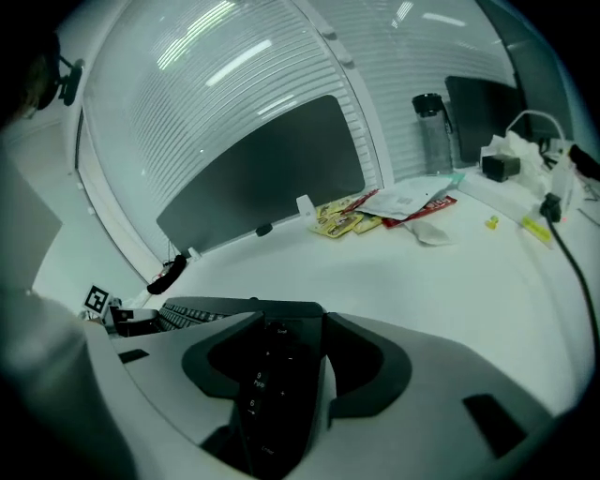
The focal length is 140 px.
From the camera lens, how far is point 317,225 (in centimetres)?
30.1

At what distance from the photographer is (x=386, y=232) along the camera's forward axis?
196mm

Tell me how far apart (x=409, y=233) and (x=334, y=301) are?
0.144 meters

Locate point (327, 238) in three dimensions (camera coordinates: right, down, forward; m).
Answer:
(0.052, -0.010, 0.252)

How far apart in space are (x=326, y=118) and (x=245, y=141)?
0.632 feet

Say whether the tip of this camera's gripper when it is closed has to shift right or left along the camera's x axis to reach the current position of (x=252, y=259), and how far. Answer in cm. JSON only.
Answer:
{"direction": "left", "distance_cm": 10.3}

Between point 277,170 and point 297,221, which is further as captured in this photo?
point 297,221

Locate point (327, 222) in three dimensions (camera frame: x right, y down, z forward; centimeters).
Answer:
(5.9, -4.4, 28.6)

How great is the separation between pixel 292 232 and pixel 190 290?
0.351 metres

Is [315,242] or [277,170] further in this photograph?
[277,170]

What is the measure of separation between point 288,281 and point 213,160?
0.366 meters

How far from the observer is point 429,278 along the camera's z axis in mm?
121

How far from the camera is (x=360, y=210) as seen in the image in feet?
0.829

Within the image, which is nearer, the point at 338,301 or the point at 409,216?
the point at 338,301

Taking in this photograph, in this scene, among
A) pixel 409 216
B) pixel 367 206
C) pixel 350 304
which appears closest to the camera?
pixel 350 304

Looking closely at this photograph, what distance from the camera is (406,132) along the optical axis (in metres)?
0.240

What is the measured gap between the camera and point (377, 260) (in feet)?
0.561

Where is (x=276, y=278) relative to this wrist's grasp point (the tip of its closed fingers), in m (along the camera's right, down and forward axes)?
(-0.032, 0.006, 0.128)

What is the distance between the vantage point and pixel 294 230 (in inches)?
13.38

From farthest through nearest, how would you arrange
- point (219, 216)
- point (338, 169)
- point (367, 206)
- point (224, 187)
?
1. point (219, 216)
2. point (224, 187)
3. point (338, 169)
4. point (367, 206)

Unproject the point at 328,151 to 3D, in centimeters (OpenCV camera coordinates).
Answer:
(6.6, -20.7, 28.1)

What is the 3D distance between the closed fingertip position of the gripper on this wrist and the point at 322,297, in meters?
0.074

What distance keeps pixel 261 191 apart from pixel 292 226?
0.408 ft

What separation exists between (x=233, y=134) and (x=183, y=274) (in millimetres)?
560

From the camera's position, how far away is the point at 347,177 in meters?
0.311

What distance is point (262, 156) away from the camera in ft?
0.992

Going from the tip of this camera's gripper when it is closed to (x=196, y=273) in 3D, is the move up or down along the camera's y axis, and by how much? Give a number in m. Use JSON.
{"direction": "down", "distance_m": 0.050}
